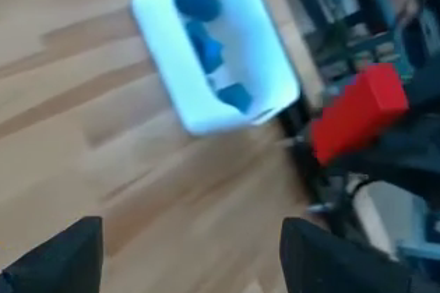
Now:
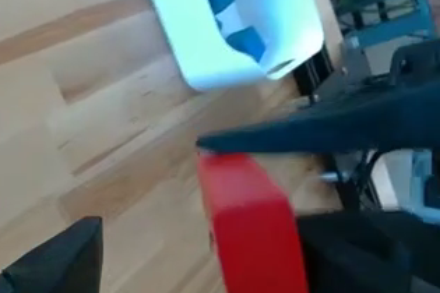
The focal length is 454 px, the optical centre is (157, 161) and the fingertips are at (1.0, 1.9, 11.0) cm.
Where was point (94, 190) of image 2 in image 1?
[114, 216]
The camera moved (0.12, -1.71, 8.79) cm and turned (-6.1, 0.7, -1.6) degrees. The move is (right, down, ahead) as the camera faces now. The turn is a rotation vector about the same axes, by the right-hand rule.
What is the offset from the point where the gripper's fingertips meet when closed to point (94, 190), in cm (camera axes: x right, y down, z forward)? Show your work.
Match in image 1: (114, 216)
Lens distortion: small
With the camera's turn undone = (114, 216) rotated by (6.1, -0.7, 1.6) degrees = (108, 166)
Parallax in y = 166 − 190 = -24 px
Pixels from centre = 166 − 161 = 5 px
Depth = (focal length × move down − pixels from centre × move ahead) / parallax = (454 × (-1.71) − 5 × 8.79) / (-24) = (-776.34 − 43.95) / (-24) = -820.29 / (-24) = 34.2 cm
Right of the camera = (x − centre x) × depth / focal length = (94 − 157) × 34.2 / 454 = -4.7 cm
Down from the camera = (y − centre y) × depth / focal length = (190 − 161) × 34.2 / 454 = 2.2 cm
From the fingertips = (right, down, depth) − fingertips = (-4.7, 2.2, 34.2) − (1.0, 1.9, 11.0) = (-5.7, 0.3, 23.2) cm
Between the fingers? no
